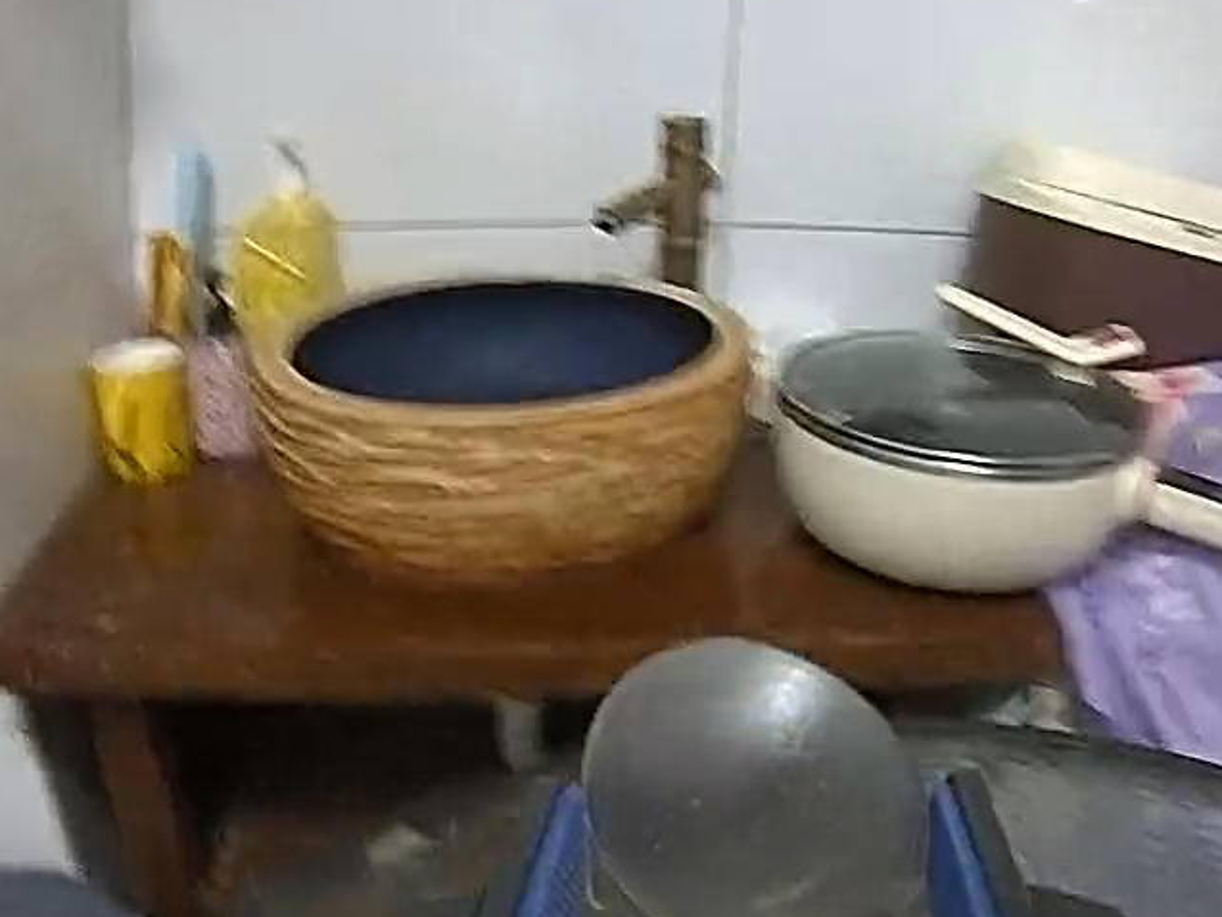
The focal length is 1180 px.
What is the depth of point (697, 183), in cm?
103.2
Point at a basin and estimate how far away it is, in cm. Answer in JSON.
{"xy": [451, 430], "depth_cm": 72.5}
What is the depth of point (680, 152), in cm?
100.8
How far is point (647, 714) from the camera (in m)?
0.128
